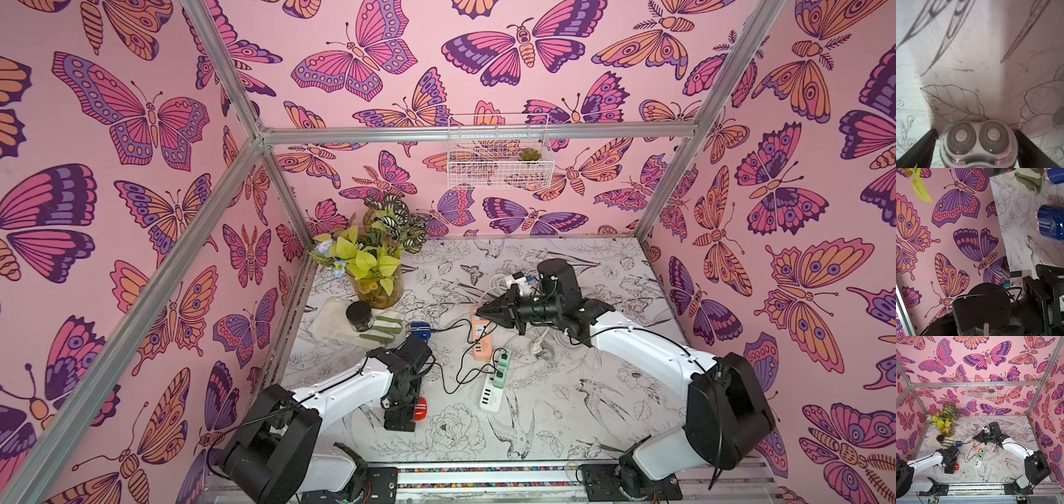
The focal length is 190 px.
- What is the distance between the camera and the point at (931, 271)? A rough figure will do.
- 71 cm.
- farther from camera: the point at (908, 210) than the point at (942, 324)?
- Yes.
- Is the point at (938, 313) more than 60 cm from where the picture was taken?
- Yes.
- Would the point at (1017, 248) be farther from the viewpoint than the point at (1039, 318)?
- Yes.
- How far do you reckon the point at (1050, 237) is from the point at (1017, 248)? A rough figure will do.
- 24 cm.
